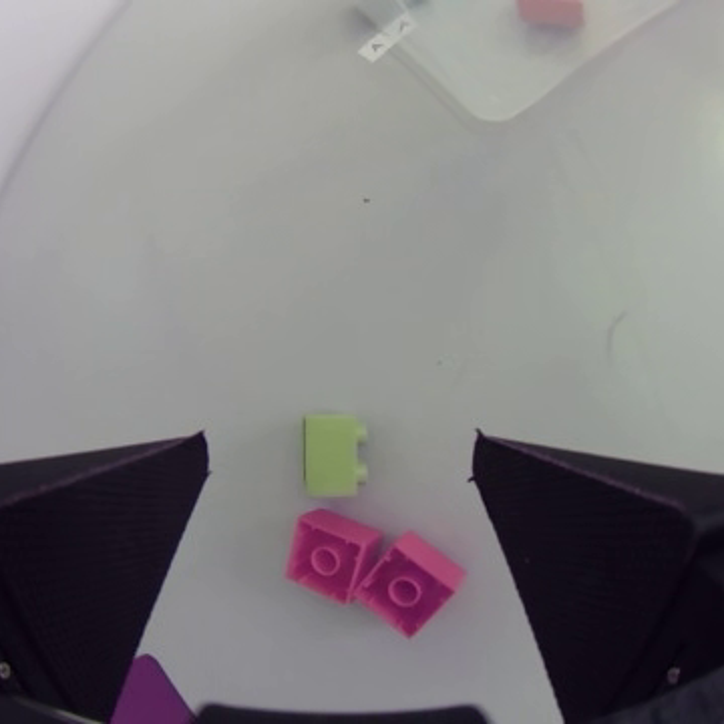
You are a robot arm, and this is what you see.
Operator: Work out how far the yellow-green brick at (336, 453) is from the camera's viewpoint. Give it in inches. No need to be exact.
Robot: 6
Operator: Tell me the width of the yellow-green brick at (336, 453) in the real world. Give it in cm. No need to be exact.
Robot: 2
